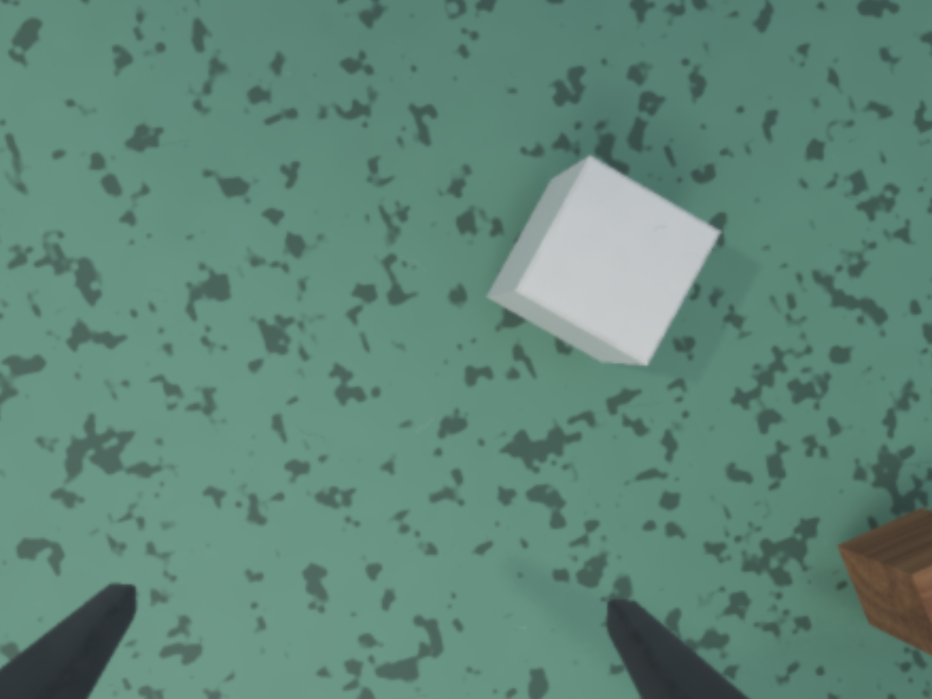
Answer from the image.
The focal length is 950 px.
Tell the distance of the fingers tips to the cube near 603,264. 13.7 centimetres
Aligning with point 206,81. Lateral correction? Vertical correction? 5.3 centimetres left; 10.8 centimetres up
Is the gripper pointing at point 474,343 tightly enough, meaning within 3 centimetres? No
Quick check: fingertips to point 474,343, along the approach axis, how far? 14.6 centimetres
